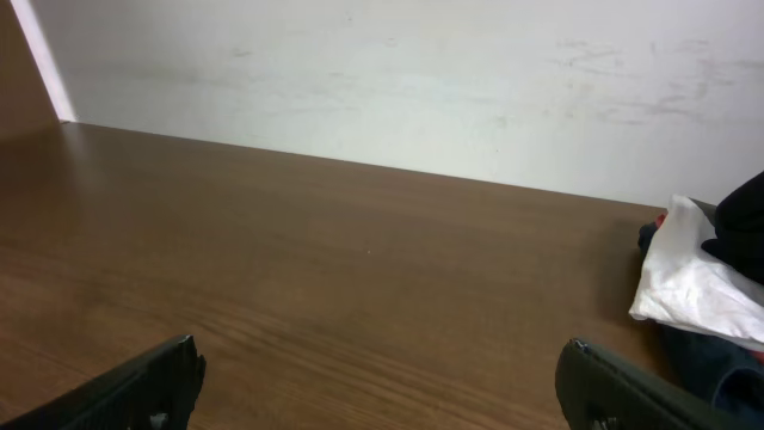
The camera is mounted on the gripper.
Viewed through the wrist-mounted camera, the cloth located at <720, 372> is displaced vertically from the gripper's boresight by thirteen centimetres down.
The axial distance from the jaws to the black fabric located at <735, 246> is eighteen centimetres.
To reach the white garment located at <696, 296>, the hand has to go right.
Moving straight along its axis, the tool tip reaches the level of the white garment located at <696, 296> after sixteen centimetres.
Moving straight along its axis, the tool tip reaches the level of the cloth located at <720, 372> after eleven centimetres.
